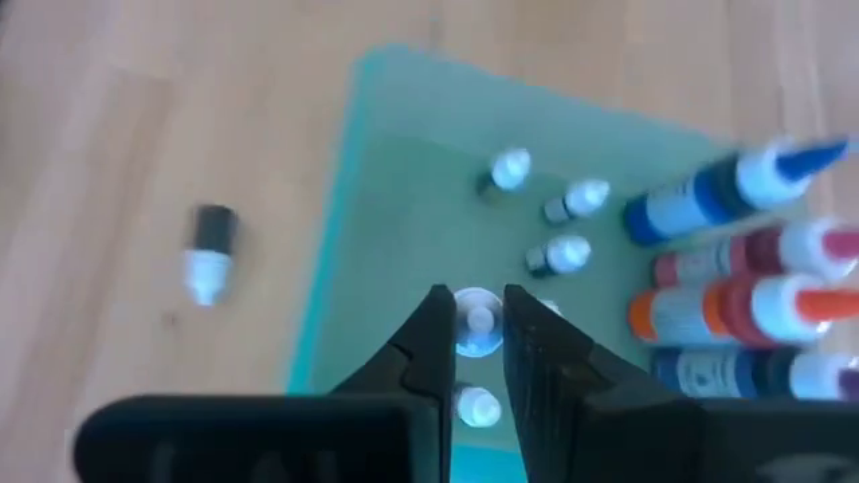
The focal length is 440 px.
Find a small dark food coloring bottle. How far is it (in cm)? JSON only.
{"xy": [207, 254], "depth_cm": 20.5}
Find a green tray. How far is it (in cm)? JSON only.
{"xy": [439, 114], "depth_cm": 27.4}
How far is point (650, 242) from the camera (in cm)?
27.7
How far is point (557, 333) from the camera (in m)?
0.078
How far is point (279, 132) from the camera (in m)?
0.246
